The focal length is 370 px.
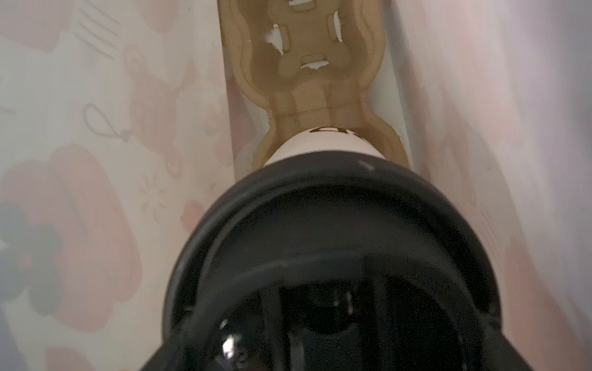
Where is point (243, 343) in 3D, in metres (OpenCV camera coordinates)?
(-0.010, 0.030, 0.084)

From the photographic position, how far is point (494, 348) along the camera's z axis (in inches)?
2.89

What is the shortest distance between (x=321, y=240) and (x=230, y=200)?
0.026m

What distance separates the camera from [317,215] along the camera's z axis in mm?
84

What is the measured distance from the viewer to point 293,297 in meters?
0.081

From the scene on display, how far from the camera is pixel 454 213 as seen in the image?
0.290 ft

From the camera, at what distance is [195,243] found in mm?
94

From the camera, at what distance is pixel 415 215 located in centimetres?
8.9

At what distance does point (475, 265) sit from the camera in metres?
0.088

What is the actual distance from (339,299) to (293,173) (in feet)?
0.090

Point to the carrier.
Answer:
(302,31)

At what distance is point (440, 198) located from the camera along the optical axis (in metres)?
0.088

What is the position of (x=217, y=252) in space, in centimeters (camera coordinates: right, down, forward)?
(-1.8, 1.4, 9.2)
